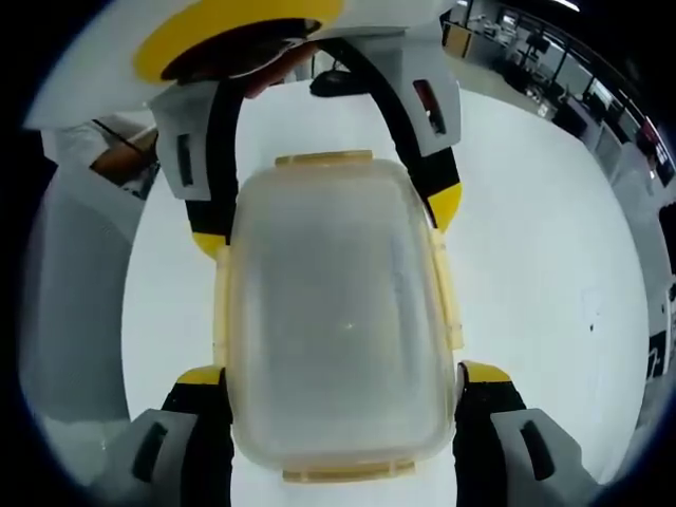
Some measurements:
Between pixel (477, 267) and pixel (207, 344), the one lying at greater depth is pixel (477, 267).
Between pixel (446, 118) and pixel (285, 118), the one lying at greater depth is pixel (285, 118).
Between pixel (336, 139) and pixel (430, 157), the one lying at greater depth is pixel (336, 139).
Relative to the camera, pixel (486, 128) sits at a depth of 0.27 m.
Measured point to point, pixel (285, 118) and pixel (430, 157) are 0.26 m apart.
